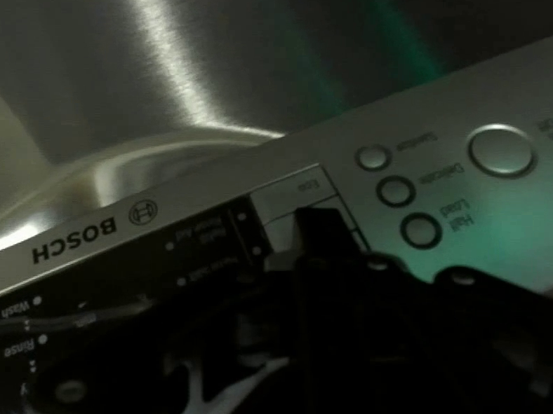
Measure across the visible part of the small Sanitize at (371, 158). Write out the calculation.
True span ≈ 1.3 cm
Edges: (356, 161), (390, 155)
Span in pixels = √((390 − 356)² + (161 − 155)²) = 35 px
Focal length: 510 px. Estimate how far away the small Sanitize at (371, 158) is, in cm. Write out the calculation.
Distance = focal length × true span / span in pixels = 510 × 1.3 / 35 = 18.9 cm
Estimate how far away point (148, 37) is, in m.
0.309
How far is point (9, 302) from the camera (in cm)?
18.8
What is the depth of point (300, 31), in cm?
27.5
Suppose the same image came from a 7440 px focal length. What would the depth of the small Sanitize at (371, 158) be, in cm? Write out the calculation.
Distance = focal length × true span / span in pixels = 7440 × 1.3 / 35 = 276.3 cm
